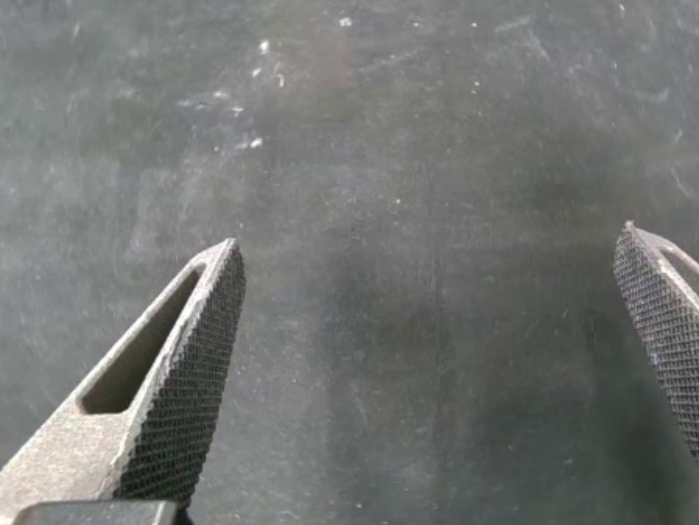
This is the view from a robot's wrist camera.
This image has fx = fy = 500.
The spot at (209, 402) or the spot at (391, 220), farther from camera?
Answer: spot at (391, 220)
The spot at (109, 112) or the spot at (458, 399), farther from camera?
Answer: spot at (109, 112)
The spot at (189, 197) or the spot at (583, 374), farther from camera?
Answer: spot at (189, 197)
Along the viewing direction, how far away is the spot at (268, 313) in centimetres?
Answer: 19.0
